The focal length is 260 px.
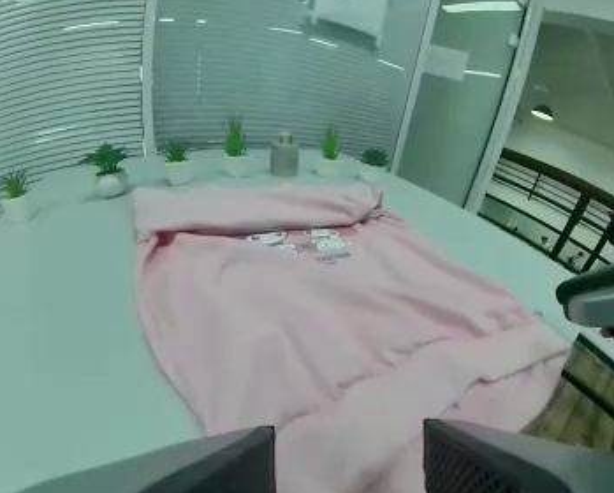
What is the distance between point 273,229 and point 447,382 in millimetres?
281

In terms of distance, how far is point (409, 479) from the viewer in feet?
0.319

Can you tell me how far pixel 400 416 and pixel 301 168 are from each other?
693 millimetres

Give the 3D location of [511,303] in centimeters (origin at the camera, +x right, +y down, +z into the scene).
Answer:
(22.6, 5.6, 23.8)

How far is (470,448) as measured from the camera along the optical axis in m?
0.049

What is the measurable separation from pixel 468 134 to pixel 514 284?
1807 mm

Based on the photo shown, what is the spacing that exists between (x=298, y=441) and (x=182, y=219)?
0.292 metres

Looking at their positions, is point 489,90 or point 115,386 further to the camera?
point 489,90

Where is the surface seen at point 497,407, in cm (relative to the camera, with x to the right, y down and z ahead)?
(13.1, 10.8, 13.3)

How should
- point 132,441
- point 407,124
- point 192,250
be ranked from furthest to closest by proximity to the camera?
point 407,124
point 192,250
point 132,441

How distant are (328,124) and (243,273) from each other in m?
1.026

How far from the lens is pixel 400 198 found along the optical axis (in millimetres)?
603

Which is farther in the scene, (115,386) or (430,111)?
(430,111)

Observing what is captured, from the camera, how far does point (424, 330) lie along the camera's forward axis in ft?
0.659

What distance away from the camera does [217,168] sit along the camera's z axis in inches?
26.06

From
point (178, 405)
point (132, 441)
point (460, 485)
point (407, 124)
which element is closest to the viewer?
point (460, 485)

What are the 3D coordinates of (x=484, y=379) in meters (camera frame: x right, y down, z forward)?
(0.129, 0.094, 0.151)

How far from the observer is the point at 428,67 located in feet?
5.261

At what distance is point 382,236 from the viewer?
37.4 centimetres

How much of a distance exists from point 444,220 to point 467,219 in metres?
0.090

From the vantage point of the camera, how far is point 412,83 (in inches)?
45.78

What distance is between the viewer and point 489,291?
0.261 m

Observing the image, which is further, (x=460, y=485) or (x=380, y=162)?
(x=380, y=162)
